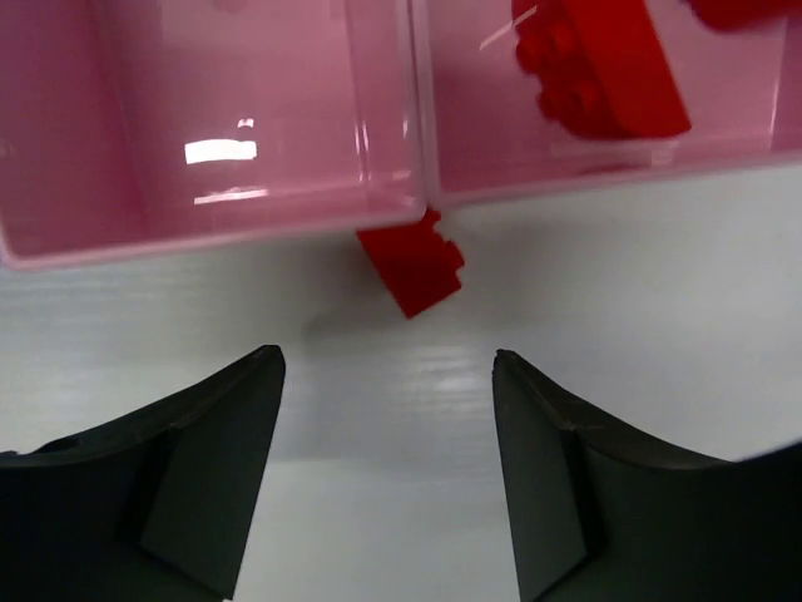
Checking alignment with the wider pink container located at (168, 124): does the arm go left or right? left
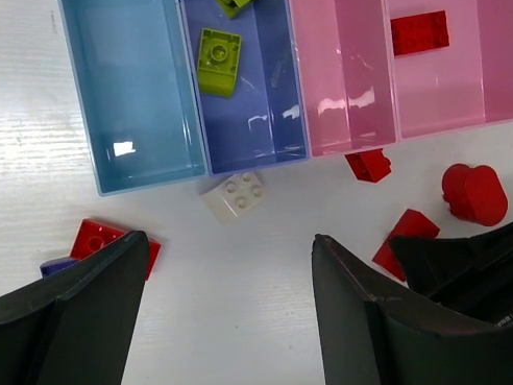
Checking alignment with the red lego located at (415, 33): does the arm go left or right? right
